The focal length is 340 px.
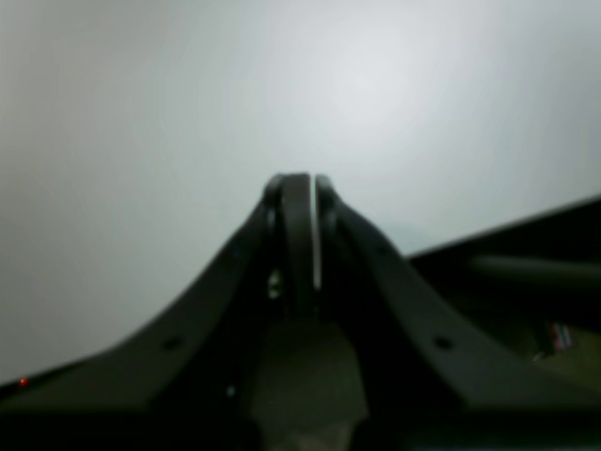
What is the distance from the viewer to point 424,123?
15.3 centimetres

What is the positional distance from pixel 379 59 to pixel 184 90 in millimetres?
85

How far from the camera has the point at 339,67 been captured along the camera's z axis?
14.9 cm

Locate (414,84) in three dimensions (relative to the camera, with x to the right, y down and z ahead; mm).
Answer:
(51, -64, 153)

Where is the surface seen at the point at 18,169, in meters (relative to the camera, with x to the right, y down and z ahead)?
(-0.107, -0.021, 0.132)

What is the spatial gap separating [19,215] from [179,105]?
0.238ft

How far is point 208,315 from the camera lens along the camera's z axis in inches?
2.52

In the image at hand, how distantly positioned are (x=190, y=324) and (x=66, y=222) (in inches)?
4.00

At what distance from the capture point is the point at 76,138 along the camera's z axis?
135 mm

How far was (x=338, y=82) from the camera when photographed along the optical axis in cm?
14.9

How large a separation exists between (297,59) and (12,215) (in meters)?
0.127

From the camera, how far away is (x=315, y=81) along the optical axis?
14.8 cm

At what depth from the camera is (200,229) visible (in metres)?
0.139

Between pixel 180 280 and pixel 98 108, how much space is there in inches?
2.96

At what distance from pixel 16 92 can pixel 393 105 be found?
0.496 ft

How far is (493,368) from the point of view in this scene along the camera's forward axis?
50 millimetres

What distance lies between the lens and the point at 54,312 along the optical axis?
13.1 centimetres

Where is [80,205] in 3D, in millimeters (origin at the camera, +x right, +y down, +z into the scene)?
(-84, -8, 134)
